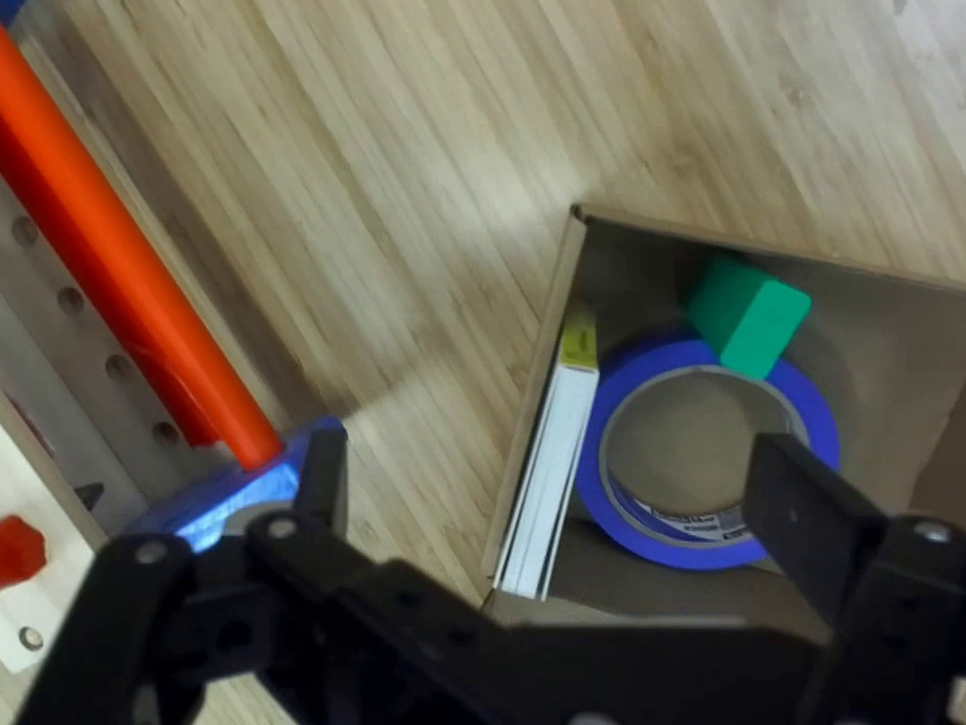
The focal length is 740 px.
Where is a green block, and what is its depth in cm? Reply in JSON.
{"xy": [751, 318], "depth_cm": 22.3}
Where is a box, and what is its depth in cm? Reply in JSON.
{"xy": [549, 473], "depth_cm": 23.7}
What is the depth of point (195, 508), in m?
0.309
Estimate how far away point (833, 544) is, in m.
0.130
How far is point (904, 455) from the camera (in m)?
0.314
